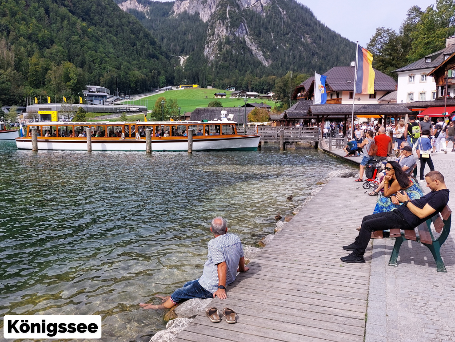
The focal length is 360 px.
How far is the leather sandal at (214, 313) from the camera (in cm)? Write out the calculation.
Edge pixels: (205, 309), (220, 321)
Physical span: about 22.9 cm
Span in the image = sqrt((220 - 205)^2 + (321 - 309)^2) = 19 px
Depth = focal length * physical span / span in the image = 360 * 22.9 / 19 = 433.9 cm
